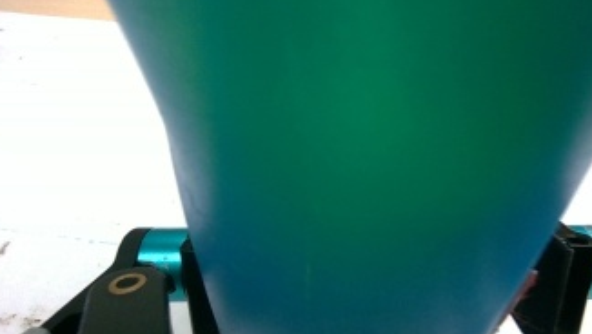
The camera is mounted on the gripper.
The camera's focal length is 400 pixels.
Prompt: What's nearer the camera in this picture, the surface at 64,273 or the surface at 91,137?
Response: The surface at 64,273

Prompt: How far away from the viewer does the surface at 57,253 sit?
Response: 18.7 cm

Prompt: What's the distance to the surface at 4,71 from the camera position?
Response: 30.0 cm

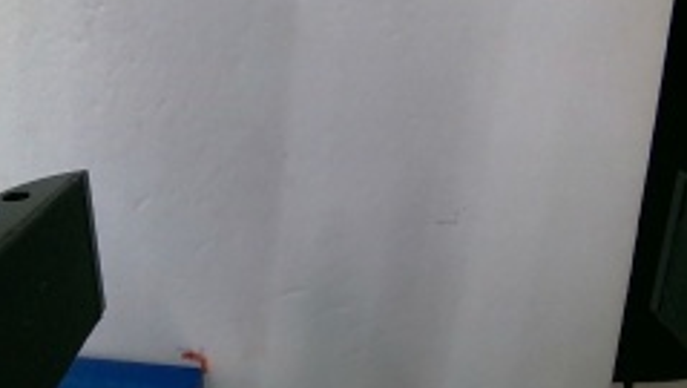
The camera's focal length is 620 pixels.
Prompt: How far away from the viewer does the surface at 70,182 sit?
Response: 9.2 cm

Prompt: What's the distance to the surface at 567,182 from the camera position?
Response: 20.3 cm

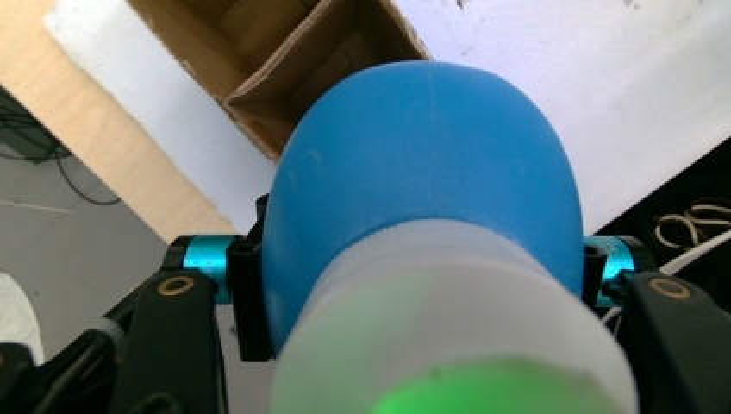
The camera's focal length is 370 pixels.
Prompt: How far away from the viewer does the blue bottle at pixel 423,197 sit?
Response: 7.9 cm

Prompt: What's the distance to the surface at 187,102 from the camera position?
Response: 36.7 cm

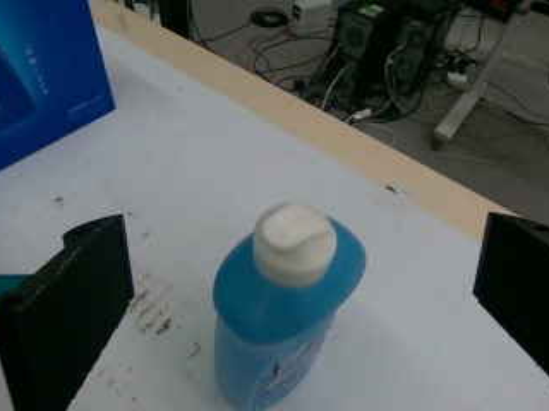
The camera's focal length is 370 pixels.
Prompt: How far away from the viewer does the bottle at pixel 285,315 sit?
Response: 14.9 cm

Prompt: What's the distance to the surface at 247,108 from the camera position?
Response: 51.0 cm

